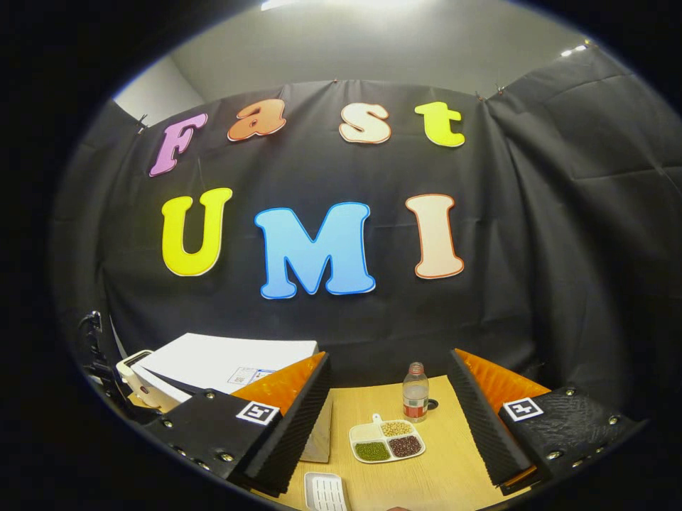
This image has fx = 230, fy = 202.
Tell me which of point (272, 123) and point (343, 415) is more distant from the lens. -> point (272, 123)
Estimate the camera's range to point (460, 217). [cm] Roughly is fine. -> 66 cm
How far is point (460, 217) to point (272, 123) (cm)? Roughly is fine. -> 76 cm
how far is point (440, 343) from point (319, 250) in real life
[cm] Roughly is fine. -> 50 cm
